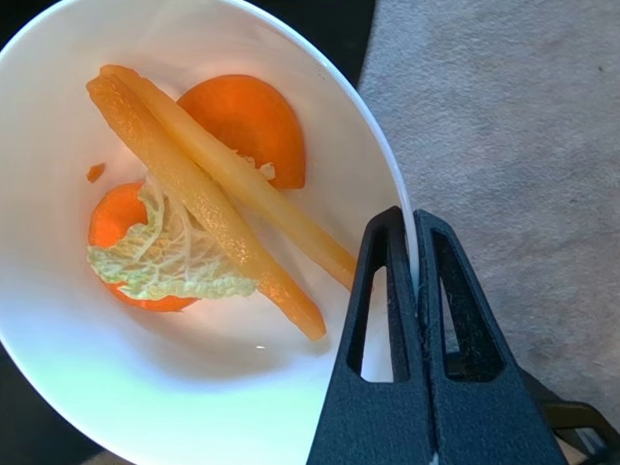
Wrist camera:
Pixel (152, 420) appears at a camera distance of 14.2 cm.
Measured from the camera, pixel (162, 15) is 12.0 cm away.
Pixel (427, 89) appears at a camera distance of 70.8 cm.
